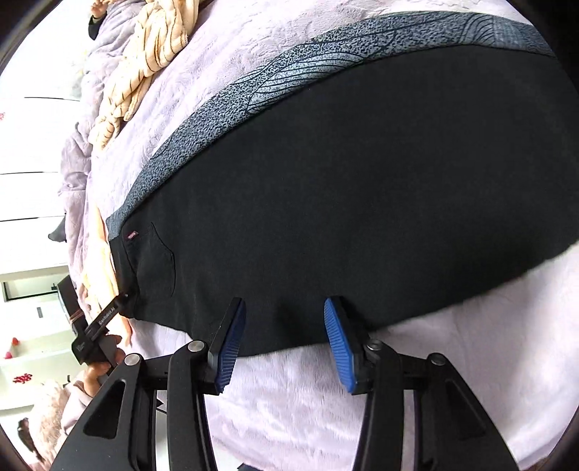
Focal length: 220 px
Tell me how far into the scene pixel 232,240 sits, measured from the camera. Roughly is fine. About 16 centimetres.
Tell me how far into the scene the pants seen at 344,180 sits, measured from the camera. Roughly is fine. About 12 centimetres.
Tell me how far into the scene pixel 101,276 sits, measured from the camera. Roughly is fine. About 30 centimetres.
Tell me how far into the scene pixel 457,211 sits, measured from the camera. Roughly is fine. About 8 centimetres.
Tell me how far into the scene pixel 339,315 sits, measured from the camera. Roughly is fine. About 10 centimetres.
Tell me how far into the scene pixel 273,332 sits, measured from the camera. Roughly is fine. About 14 centimetres.
